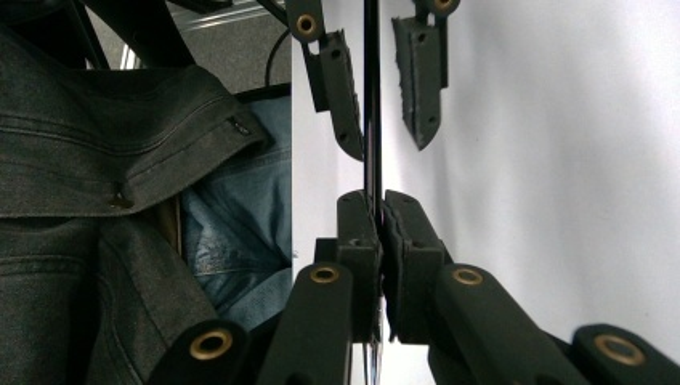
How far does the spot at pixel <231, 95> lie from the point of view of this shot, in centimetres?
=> 32.5 cm
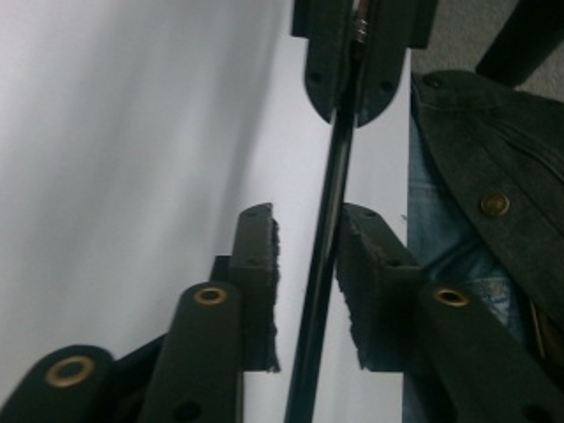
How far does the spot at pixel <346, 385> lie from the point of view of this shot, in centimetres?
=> 15.1 cm
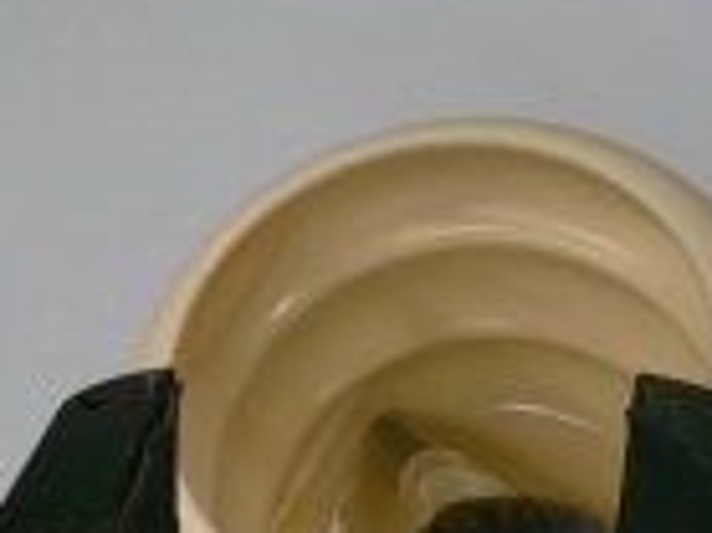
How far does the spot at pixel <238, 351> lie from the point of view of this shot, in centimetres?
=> 19.2 cm
